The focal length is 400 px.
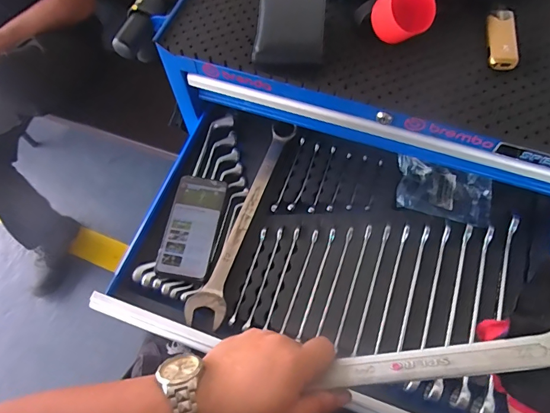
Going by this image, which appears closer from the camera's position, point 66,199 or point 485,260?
point 485,260

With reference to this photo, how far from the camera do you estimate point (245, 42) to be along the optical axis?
55.4 cm

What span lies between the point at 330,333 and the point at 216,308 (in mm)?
159

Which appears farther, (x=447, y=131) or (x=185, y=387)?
(x=447, y=131)

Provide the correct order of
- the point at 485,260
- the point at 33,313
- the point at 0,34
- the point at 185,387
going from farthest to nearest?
the point at 33,313
the point at 0,34
the point at 485,260
the point at 185,387

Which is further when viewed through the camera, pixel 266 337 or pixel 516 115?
pixel 516 115

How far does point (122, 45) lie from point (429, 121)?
1.516 feet

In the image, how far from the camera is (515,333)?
1.058 feet

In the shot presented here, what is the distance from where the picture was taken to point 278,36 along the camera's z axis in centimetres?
51.2

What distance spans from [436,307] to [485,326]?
0.207 metres

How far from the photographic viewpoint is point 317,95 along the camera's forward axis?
1.742ft

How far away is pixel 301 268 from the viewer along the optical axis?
0.581 m

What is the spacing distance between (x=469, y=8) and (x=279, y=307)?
0.493 meters

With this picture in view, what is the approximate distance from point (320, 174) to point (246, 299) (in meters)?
0.232

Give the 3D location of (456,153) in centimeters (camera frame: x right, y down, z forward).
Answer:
(23.9, -7.0, 52.5)

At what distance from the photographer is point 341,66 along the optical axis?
516mm

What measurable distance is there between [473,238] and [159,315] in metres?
0.465

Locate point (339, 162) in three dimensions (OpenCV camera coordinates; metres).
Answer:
(0.106, -0.073, 0.656)

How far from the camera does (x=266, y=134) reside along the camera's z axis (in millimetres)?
668

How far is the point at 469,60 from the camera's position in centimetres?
52.3

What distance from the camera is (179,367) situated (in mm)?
348

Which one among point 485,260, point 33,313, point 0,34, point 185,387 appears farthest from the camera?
point 33,313

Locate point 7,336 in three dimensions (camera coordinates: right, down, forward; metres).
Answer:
(-0.936, 0.455, 1.389)
